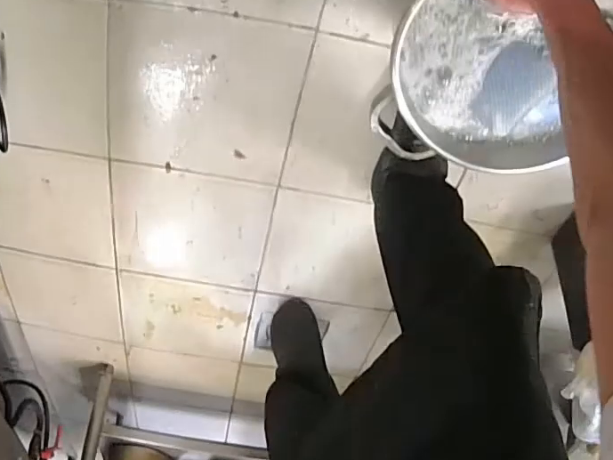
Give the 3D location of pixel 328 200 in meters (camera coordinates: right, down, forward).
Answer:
(0.039, -0.053, 0.990)

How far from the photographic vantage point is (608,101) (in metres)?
0.29

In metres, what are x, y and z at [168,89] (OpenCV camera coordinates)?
(-0.214, -0.214, 0.809)

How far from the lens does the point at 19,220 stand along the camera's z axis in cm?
104.1

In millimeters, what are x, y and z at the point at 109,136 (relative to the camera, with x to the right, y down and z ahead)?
(-336, -157, 886)

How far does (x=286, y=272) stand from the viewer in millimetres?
1111

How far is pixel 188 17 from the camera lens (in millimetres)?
731

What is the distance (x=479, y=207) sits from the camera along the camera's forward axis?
0.99 meters

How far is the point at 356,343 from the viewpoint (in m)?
1.28

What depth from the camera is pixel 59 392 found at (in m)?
1.58

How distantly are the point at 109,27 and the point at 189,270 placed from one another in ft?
1.81

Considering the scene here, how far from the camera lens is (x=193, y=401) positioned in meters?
1.60

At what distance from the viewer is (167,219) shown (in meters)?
1.02
